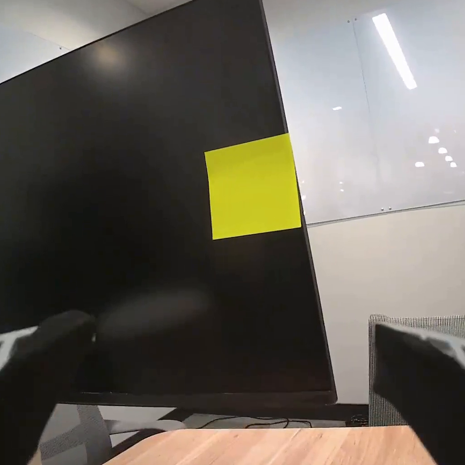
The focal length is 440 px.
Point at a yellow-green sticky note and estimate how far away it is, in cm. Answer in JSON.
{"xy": [253, 197], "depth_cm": 35.7}
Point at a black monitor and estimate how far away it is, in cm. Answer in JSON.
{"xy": [53, 193], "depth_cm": 44.3}
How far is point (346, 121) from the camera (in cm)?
269.3
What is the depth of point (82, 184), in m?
0.428
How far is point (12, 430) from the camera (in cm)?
7.5
